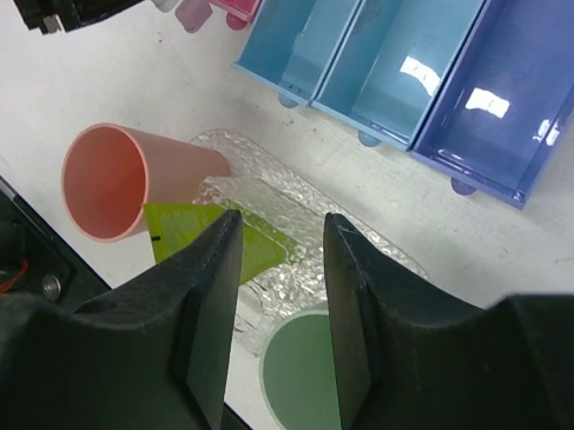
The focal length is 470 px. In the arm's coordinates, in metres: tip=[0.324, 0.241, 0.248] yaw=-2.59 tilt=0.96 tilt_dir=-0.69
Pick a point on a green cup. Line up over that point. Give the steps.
Green cup: pixel (298, 383)
Spot straight below the gripper: (415, 193)
Offset right in the picture ≈ -0.059 m
Offset up in the picture ≈ -0.122 m
Picture right, in the arm's axes = (cos(yaw), sin(yaw)) = (cos(-2.59), sin(-2.59)) = (-0.852, -0.524)
Picture up, in the arm's axes = (-sin(yaw), cos(yaw)) = (0.524, -0.852)
Move = offset right * picture right + offset up * picture up = -0.059 * (-0.852, -0.524) + (-0.122) * (0.524, -0.852) = (-0.014, 0.135) m
New position = tip + move = (0.324, 0.241) + (-0.014, 0.135) = (0.310, 0.376) m
Length of the move = sqrt((-0.014)^2 + 0.135^2) = 0.136 m
Lined up already (within 0.02 m)? 0.136 >= 0.02, so no
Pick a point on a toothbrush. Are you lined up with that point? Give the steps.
Toothbrush: pixel (167, 0)
Spot straight below the gripper: (415, 193)
Offset right in the picture ≈ -0.134 m
Offset up in the picture ≈ 0.129 m
Picture right, in the arm's axes = (cos(yaw), sin(yaw)) = (cos(-2.59), sin(-2.59)) = (-0.852, -0.524)
Picture up, in the arm's axes = (-sin(yaw), cos(yaw)) = (0.524, -0.852)
Move = offset right * picture right + offset up * picture up = -0.134 * (-0.852, -0.524) + 0.129 * (0.524, -0.852) = (0.182, -0.040) m
New position = tip + move = (0.324, 0.241) + (0.182, -0.040) = (0.506, 0.201) m
Length of the move = sqrt(0.182^2 + (-0.040)^2) = 0.186 m
Lined up (within 0.02 m)? 0.186 >= 0.02, so no
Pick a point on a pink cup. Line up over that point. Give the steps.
Pink cup: pixel (120, 169)
Spot straight below the gripper: (415, 193)
Offset right in the picture ≈ -0.234 m
Offset up in the picture ≈ 0.020 m
Picture right, in the arm's axes = (cos(yaw), sin(yaw)) = (cos(-2.59), sin(-2.59)) = (-0.852, -0.524)
Picture up, in the arm's axes = (-sin(yaw), cos(yaw)) = (0.524, -0.852)
Move = offset right * picture right + offset up * picture up = -0.234 * (-0.852, -0.524) + 0.020 * (0.524, -0.852) = (0.210, 0.106) m
New position = tip + move = (0.324, 0.241) + (0.210, 0.106) = (0.534, 0.347) m
Length of the move = sqrt(0.210^2 + 0.106^2) = 0.235 m
Lined up already (within 0.02 m)? 0.235 >= 0.02, so no
